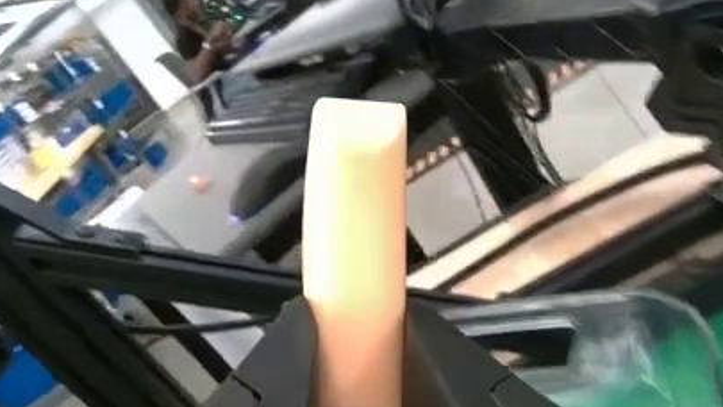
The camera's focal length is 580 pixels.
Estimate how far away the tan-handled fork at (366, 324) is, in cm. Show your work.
Real size ≈ 1.5 cm
Edge pixels: (313, 324), (406, 324)
Size in pixels = 406 − 313 = 93 px
Distance from the camera = focal length × real size ÷ size in pixels = 580 × 1.5 ÷ 93 = 9.4 cm
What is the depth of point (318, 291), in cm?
9.7
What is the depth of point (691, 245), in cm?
32.0
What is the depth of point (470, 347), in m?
0.084
